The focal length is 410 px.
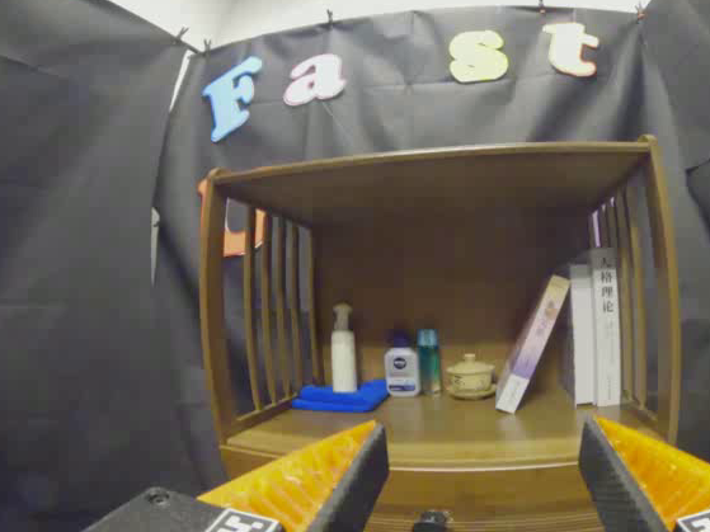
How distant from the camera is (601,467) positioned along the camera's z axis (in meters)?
0.100

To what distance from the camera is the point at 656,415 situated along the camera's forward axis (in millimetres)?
354

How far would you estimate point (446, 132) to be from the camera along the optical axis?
1.080 meters

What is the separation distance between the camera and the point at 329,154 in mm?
1202

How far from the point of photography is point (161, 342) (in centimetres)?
127.9

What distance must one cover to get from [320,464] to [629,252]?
1.614 feet

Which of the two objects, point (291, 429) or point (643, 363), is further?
point (291, 429)

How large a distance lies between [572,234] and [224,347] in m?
0.623

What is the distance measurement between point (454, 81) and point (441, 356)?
909 mm

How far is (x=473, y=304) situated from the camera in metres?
0.720

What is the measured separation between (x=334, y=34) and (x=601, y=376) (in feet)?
4.842

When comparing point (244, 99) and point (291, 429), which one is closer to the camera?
point (291, 429)

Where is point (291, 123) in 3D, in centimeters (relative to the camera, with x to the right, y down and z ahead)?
(-23.7, -52.3, 126.8)

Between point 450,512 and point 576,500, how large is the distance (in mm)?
138

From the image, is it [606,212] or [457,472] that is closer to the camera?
[457,472]

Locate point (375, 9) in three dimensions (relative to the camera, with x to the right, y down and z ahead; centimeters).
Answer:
(-1.9, -112.9, 129.5)

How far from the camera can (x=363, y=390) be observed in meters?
0.692

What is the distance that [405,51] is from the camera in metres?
1.163

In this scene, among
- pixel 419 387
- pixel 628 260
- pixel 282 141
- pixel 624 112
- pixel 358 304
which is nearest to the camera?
pixel 628 260

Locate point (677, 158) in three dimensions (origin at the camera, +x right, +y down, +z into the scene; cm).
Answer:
(85.5, -35.6, 82.4)

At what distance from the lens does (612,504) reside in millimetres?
82

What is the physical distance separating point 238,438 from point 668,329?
1.800 feet

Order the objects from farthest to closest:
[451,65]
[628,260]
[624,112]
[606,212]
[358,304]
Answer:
1. [451,65]
2. [624,112]
3. [358,304]
4. [606,212]
5. [628,260]
